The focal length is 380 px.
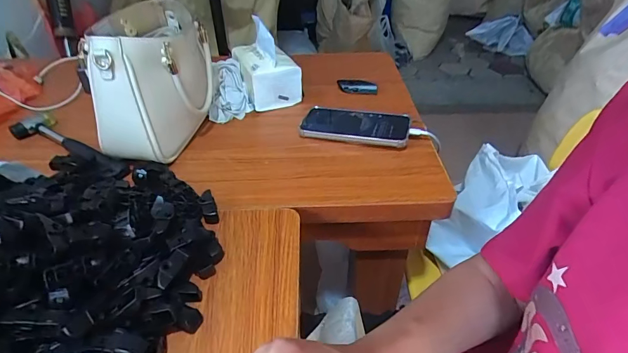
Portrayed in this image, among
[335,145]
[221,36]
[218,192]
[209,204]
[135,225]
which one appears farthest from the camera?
[221,36]

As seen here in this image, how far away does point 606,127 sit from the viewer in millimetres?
240

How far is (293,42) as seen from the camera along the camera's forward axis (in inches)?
89.80

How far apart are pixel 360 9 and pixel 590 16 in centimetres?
77.7

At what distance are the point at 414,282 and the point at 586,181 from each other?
0.54 metres

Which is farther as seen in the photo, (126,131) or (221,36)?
(221,36)

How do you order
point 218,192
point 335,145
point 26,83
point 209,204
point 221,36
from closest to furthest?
point 209,204, point 218,192, point 335,145, point 26,83, point 221,36

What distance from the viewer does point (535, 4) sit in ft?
6.20

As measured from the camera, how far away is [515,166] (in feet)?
2.56

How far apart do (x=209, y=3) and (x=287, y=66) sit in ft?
2.87

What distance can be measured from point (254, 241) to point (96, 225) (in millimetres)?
157

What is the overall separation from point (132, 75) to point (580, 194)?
484 millimetres

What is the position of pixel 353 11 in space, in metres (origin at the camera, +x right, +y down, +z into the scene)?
(0.165, -0.689, 1.577)

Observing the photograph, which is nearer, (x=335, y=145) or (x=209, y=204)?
(x=209, y=204)

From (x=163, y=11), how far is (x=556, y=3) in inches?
79.12

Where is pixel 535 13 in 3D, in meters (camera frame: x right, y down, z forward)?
(1.125, -0.829, 1.921)

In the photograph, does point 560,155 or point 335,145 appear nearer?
point 335,145

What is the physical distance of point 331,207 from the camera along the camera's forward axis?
474 mm

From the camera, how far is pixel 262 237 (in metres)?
0.43

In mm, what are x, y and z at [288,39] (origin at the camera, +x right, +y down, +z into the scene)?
(-145, -790, 2187)

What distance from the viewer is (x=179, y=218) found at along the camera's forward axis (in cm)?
43.6

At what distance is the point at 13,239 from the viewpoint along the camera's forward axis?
30.2cm

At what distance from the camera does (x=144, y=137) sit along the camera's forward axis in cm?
49.6
